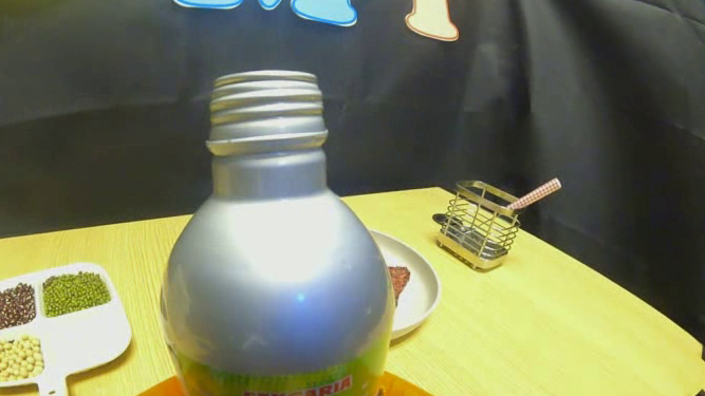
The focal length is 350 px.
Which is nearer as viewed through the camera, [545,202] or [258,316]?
[258,316]

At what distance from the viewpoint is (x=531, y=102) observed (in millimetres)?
822

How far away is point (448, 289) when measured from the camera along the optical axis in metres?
0.353

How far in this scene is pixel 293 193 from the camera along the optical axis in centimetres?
7.9

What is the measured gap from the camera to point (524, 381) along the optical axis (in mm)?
230

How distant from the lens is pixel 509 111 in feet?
2.873

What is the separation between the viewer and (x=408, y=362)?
239 millimetres

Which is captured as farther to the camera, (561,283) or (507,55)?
(507,55)

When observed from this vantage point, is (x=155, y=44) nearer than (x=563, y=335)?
No

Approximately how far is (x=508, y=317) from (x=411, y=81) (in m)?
0.550

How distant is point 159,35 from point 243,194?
0.434 metres

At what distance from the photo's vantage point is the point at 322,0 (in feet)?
1.624

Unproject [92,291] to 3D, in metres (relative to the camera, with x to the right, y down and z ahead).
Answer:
(-0.220, 0.088, 0.225)

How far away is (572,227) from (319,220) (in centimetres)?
90.1

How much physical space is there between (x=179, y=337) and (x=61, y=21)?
473mm

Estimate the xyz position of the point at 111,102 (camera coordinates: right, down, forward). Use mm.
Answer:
(-294, -151, 348)

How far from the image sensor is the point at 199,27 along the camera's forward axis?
0.389 metres
